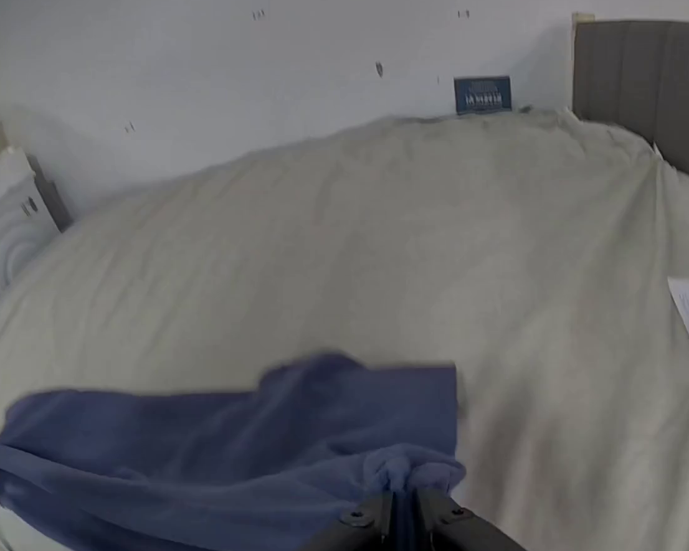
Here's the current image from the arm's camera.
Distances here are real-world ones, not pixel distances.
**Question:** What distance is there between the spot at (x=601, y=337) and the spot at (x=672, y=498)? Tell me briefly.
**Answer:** I get 5.6 in.

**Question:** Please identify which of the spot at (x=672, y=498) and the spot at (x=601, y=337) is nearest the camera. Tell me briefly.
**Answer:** The spot at (x=672, y=498), I think.

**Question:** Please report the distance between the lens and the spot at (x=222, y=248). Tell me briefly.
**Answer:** It's roughly 21.3 in from the lens.

